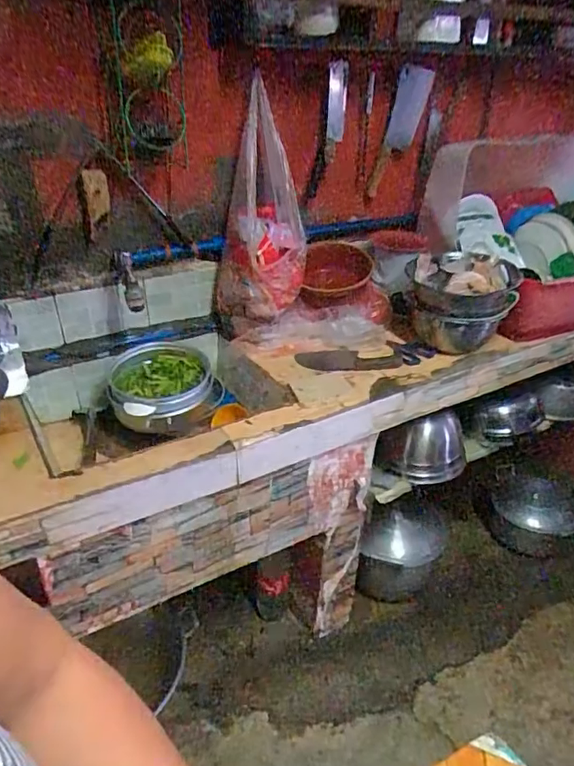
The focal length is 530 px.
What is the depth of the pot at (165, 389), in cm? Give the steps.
Endpoints: (106, 388), (224, 388)
Physical span ≈ 27.2 cm
Apparent span = 224 − 106 = 118 px
Depth = focal length × physical span ÷ apparent span = 530 × 27.2 ÷ 118 = 122.2 cm
